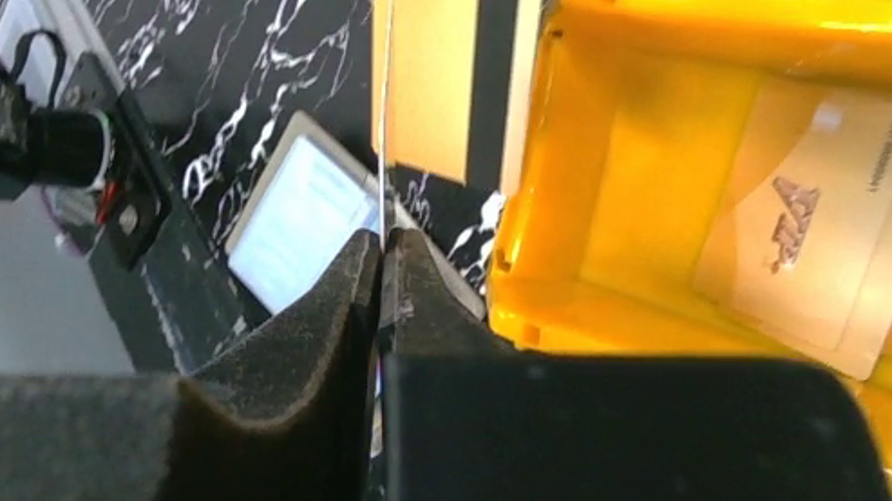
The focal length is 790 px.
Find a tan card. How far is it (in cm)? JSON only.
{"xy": [824, 158], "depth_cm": 27.0}
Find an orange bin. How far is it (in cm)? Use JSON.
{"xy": [706, 8], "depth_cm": 22.8}
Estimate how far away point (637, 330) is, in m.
0.262
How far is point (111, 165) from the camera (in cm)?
60.3
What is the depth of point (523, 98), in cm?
22.5
